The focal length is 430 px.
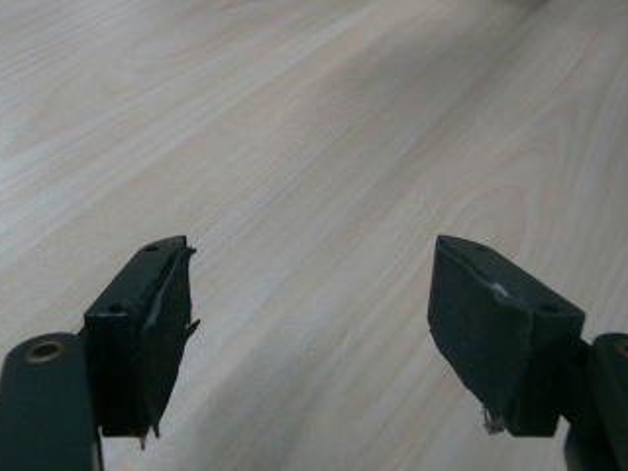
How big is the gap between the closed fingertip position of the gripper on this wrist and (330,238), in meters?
0.06

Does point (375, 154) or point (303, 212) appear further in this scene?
point (375, 154)

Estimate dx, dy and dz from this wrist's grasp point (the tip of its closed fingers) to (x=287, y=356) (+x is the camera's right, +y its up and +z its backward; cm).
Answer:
(-0.9, -3.3, -2.4)

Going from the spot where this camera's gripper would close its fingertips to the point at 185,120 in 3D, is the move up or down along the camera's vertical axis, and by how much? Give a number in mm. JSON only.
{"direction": "up", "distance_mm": 61}

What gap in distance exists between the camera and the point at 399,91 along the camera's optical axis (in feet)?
0.74

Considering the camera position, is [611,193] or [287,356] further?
[611,193]

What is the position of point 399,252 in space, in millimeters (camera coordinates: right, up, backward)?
(32, -6, -167)

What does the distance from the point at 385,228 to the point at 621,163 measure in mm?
124

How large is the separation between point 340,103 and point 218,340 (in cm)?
13.5

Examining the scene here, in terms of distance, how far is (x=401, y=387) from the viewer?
136 mm

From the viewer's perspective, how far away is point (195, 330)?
0.14 meters

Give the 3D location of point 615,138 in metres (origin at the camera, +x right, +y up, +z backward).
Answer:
(0.146, 0.048, -0.220)

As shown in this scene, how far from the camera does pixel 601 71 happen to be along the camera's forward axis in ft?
0.83

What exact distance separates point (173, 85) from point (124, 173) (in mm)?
63

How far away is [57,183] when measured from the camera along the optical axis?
0.546ft

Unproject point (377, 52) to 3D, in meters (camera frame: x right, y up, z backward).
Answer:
(0.036, 0.105, -0.245)

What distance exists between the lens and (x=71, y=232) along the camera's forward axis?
0.505ft

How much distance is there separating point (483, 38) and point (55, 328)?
0.27 meters

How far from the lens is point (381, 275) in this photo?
0.16 meters

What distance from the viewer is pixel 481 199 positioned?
0.616ft

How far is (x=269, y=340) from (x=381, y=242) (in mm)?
59

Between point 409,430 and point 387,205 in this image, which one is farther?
point 387,205

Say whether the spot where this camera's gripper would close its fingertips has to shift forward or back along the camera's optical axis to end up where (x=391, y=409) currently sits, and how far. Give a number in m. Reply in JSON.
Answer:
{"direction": "forward", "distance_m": 0.019}

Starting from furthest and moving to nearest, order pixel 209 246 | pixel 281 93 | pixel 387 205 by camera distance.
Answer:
1. pixel 281 93
2. pixel 387 205
3. pixel 209 246

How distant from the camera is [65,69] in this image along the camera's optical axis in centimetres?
21.0

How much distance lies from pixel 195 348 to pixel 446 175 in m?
0.13

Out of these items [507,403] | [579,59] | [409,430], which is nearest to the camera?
[507,403]
